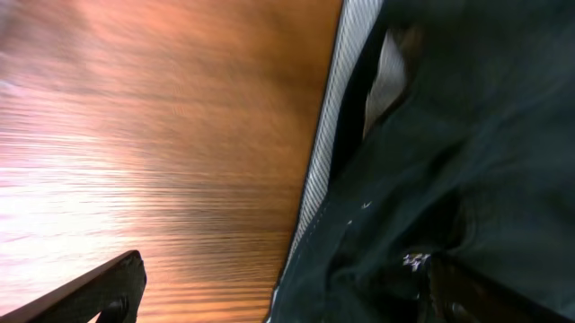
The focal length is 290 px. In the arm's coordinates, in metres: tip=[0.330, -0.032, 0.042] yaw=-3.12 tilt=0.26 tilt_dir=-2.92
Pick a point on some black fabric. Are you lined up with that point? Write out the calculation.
Black fabric: at (464, 161)
Where the gripper would land: (257, 186)
Gap right in the picture ~ 0.123 m
Gap up in the picture ~ 0.001 m
Picture right, in the arm's axes = (cos(yaw), sin(yaw)) = (cos(-3.12), sin(-3.12)) = (-1.000, -0.022)
Picture up, in the arm's axes = (-sin(yaw), cos(yaw)) = (0.022, -1.000)
Move = gap right * picture right + gap up * picture up = 0.123 * (-1.000, -0.022) + 0.001 * (0.022, -1.000) = (-0.123, -0.004) m
Goal = tip + move = (0.330, -0.032) + (-0.123, -0.004) = (0.207, -0.036) m
Length of the move = sqrt((-0.123)**2 + (-0.004)**2) = 0.123 m
Lined up (within 0.02 m)? 0.123 >= 0.02, so no
